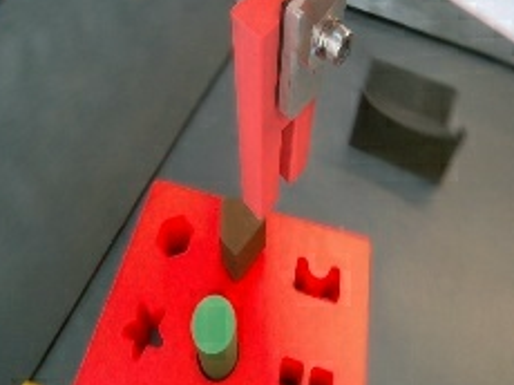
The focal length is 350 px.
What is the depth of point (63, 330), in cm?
35.1
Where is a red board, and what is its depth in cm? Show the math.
Location: (302, 312)
Endpoints: (109, 297), (366, 368)
Size in pixels = sqrt((366 - 109)^2 + (368 - 297)^2) = 267 px
True size ≈ 22.9 cm
Distance from the camera = focal length * true size / size in pixels = 350 * 22.9 / 267 = 30.0 cm
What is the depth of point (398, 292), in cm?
37.2
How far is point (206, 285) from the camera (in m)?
0.323
